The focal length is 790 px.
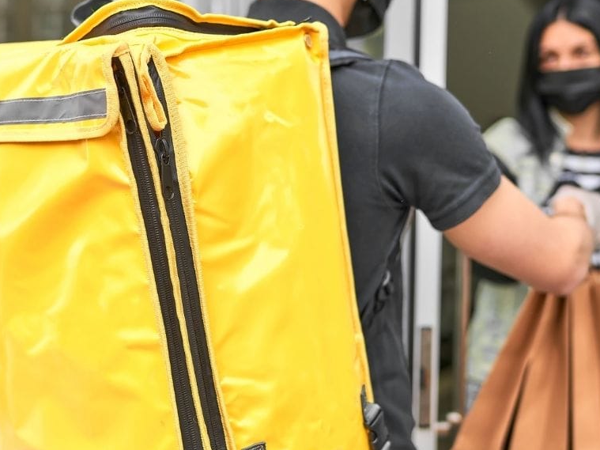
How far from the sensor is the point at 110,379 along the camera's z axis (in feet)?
2.56

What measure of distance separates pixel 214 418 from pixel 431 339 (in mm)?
753

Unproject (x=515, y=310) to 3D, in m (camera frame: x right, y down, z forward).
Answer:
(0.46, 0.18, 1.70)

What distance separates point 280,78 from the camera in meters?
0.80

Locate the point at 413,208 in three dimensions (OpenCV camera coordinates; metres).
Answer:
(0.15, -0.02, 1.02)

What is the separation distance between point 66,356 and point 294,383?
228mm

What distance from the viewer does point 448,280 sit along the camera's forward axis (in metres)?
1.71

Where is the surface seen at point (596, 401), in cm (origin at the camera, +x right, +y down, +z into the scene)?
(47, 28, 126)

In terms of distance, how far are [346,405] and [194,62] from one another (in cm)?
40

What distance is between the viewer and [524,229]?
37.2 inches

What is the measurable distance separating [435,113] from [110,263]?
0.39 metres

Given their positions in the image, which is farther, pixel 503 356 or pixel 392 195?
pixel 503 356

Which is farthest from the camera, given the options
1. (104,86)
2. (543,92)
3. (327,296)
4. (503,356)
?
(543,92)

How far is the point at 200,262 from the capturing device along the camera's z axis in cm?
76

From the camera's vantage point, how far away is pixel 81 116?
0.73m

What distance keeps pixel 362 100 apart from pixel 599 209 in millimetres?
414

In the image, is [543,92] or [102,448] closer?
[102,448]

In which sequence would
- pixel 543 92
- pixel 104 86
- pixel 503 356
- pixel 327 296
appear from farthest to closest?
pixel 543 92
pixel 503 356
pixel 327 296
pixel 104 86

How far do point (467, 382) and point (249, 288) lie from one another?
101cm

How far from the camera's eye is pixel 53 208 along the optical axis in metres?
0.77

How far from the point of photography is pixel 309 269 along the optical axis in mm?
820

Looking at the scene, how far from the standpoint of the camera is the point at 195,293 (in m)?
0.76

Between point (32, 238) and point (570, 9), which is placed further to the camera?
point (570, 9)
